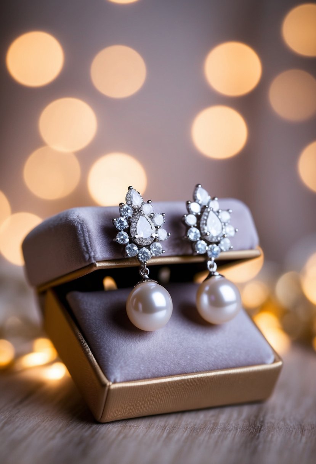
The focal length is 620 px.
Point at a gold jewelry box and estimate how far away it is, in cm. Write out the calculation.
Pixel: (128, 349)
Edge pixels: (24, 242), (265, 397)
Size in the image = √((265 − 24)² + (397 − 242)²) = 287 px
Physical size ≈ 7.6 cm
Distance = focal length × physical size ÷ size in the image = 620 × 7.6 ÷ 287 = 16.4 cm
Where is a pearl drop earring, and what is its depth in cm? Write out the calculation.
Pixel: (144, 247)
Edge pixels: (131, 186), (152, 330)
Size in the image = √((152 − 131)² + (330 − 186)²) = 146 px
Physical size ≈ 3.7 cm
Distance = focal length × physical size ÷ size in the image = 620 × 3.7 ÷ 146 = 15.7 cm
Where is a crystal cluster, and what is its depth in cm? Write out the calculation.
Pixel: (140, 227)
Edge pixels: (129, 187), (148, 259)
Size in the image = √((148 − 129)² + (259 − 187)²) = 74 px
Physical size ≈ 1.9 cm
Distance = focal length × physical size ÷ size in the image = 620 × 1.9 ÷ 74 = 15.9 cm
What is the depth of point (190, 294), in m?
0.180
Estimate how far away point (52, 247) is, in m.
0.169
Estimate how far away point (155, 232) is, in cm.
16.3
